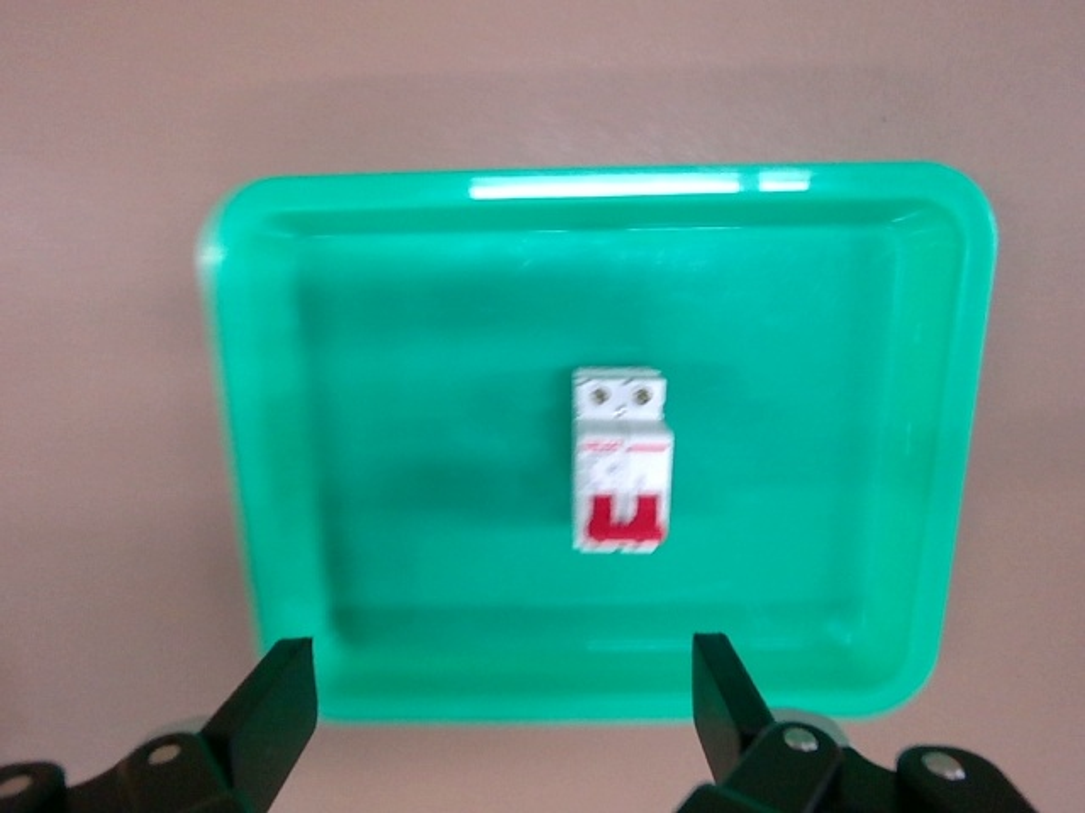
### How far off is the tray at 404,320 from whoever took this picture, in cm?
30.9

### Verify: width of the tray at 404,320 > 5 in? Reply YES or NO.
YES

